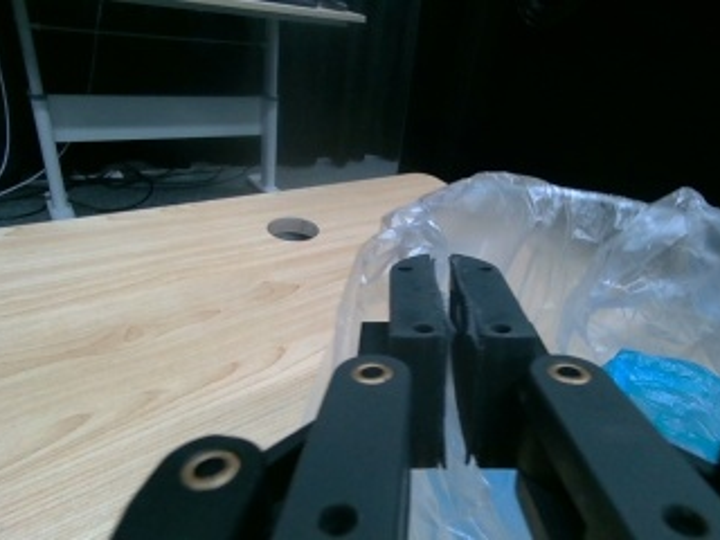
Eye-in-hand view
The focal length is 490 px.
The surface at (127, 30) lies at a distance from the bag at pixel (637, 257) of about 1919 mm.
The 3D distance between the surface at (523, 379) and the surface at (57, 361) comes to 309 mm.
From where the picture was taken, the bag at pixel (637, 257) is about 197 mm away.
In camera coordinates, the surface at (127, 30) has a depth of 1691 mm.
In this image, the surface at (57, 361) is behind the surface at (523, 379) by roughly 228 mm.
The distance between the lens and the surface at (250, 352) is 329 mm.
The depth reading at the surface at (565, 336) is 206 mm.
